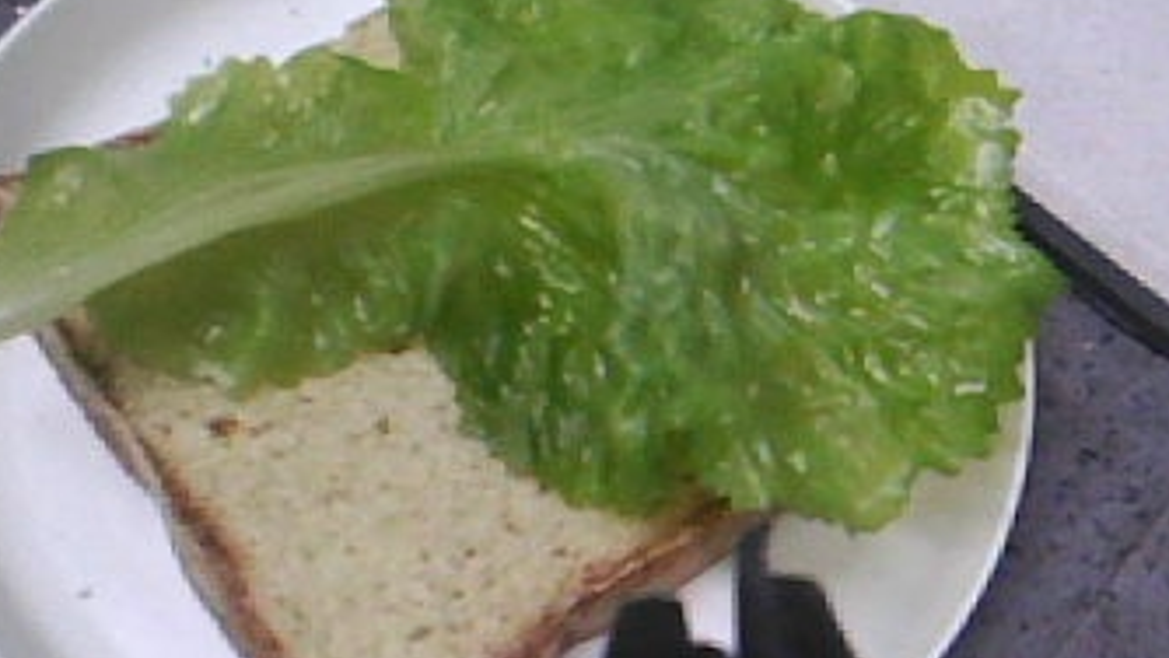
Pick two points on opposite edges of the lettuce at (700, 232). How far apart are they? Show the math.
Real size ≈ 14.1 cm
Endpoints: (172, 103), (1036, 314)
Size in the image = √((1036 - 172)² + (314 - 103)²) = 889 px
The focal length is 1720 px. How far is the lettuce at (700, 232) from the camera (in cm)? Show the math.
Distance from the camera = focal length · real size / size in the image = 1720 · 14.1 / 889 = 27.3 cm
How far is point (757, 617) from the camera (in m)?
0.107
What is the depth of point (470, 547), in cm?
25.7
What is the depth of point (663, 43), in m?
0.301
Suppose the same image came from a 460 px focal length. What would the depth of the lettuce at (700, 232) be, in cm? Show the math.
Distance from the camera = focal length · real size / size in the image = 460 · 14.1 / 889 = 7.3 cm
